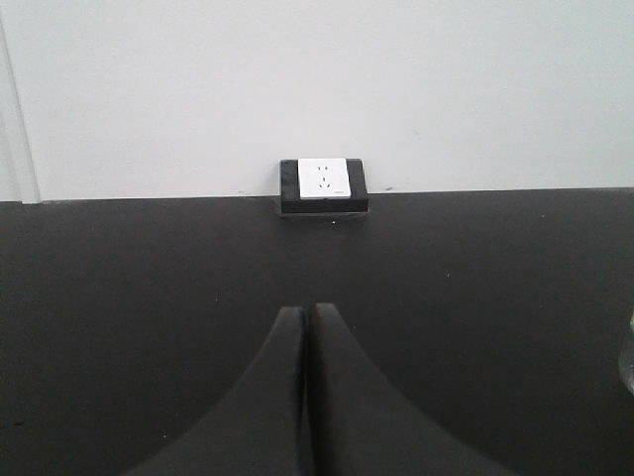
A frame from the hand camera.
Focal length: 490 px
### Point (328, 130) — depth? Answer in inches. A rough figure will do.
34 in.

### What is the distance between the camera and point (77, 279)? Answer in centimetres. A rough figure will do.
I'd estimate 61 cm.

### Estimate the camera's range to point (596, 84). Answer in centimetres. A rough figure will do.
That's 85 cm.

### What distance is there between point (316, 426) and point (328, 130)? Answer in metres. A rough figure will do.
Approximately 0.77 m.

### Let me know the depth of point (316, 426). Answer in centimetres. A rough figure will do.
Somewhere near 11 cm.

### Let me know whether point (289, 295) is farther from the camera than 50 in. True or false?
False

